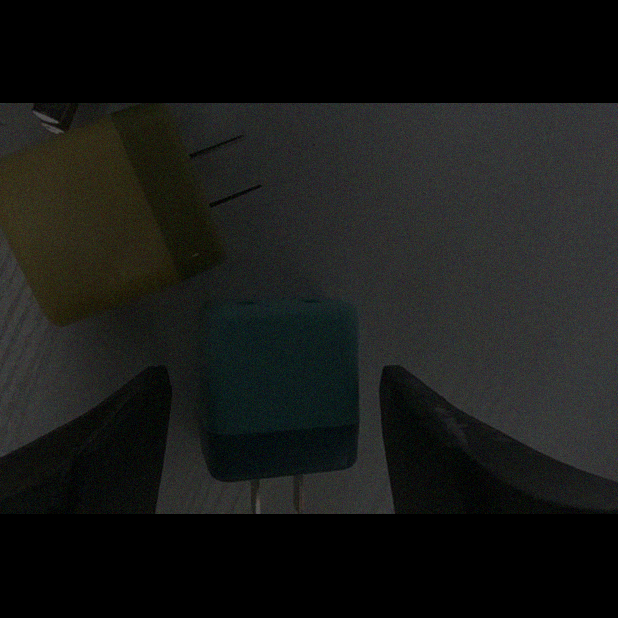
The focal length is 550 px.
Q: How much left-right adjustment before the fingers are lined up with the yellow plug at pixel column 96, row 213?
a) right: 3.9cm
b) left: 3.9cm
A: b)
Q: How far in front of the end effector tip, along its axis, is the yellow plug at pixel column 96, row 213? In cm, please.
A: 1.3cm.
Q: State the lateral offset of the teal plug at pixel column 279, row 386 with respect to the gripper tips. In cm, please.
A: Right: 0.1cm.
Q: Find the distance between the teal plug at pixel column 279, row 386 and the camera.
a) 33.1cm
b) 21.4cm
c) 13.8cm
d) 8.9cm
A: c)
